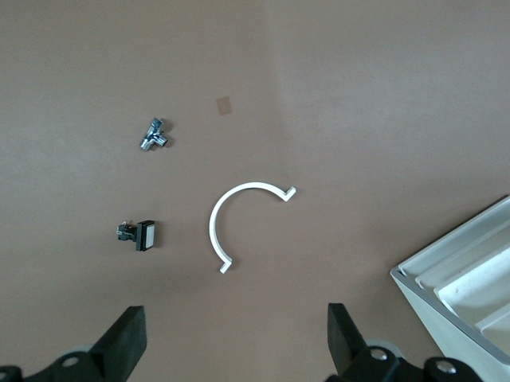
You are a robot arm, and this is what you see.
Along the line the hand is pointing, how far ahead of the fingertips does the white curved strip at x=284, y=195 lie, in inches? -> around 15 in
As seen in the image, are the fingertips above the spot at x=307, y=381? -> yes
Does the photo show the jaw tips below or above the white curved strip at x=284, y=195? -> below
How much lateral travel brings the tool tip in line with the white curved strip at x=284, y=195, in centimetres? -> 6 cm right
